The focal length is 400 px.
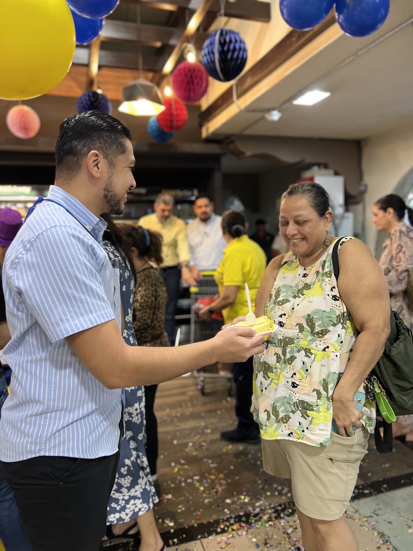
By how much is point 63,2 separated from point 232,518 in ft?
8.10

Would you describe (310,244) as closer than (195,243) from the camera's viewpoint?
Yes

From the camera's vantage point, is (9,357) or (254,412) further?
(254,412)

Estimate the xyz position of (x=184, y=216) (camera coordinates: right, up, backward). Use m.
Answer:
(-0.36, 0.99, -6.64)

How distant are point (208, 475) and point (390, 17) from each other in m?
3.05

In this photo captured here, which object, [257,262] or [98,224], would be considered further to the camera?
[257,262]

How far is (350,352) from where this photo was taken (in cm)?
139

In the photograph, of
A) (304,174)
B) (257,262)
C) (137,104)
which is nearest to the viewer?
(257,262)

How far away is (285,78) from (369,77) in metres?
0.71

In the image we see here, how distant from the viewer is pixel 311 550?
156 centimetres

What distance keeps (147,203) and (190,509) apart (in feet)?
16.2

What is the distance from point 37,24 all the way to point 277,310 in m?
1.30

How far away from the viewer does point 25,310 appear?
3.07ft

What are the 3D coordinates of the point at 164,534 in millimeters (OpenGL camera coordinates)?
(-212, -1321, -2043)

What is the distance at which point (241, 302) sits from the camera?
292 centimetres

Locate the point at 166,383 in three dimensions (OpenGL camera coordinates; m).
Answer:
(-0.43, -1.16, -4.27)

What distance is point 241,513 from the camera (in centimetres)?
215

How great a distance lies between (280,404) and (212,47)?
86.8 inches

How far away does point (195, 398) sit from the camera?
380 cm

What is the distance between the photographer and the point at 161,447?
2896 mm

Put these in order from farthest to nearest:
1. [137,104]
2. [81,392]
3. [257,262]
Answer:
1. [137,104]
2. [257,262]
3. [81,392]

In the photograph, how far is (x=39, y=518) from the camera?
1.00m

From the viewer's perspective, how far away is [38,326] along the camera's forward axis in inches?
37.0
